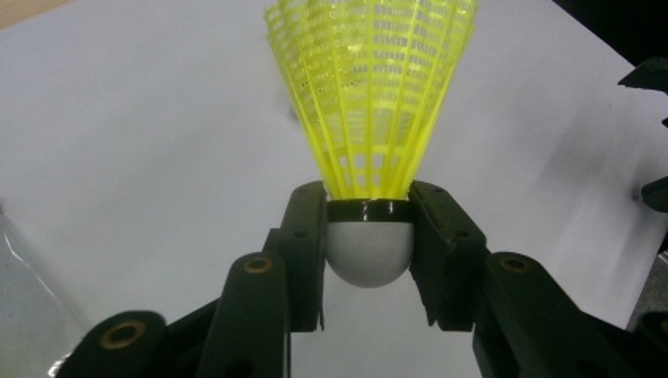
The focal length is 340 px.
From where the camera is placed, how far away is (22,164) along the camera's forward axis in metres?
0.220

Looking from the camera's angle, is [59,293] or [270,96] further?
[270,96]

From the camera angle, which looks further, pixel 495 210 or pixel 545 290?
pixel 495 210

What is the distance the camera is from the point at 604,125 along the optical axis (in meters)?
0.359

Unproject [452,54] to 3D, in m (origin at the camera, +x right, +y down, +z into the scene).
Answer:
(0.027, -0.031, 0.078)

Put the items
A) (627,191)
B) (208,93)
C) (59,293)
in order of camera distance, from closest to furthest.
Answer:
(59,293) → (208,93) → (627,191)

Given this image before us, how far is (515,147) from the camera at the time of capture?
32.2 cm

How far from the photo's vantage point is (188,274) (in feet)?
0.726

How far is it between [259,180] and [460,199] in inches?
6.56

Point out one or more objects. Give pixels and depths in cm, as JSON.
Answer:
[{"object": "white cork", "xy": [367, 251], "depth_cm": 8.6}, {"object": "yellow skirt", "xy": [371, 87], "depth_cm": 7.2}]

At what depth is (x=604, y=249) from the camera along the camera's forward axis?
30.5 centimetres

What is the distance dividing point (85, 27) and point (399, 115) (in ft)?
0.984

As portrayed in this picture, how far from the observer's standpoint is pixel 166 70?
0.874 feet

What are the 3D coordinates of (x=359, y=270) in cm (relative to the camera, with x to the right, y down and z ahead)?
(0.6, 2.0, 8.7)

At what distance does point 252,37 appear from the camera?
296 mm

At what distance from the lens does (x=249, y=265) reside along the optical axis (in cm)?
7.2

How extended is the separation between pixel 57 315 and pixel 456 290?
0.750ft

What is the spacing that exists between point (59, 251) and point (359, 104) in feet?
0.751
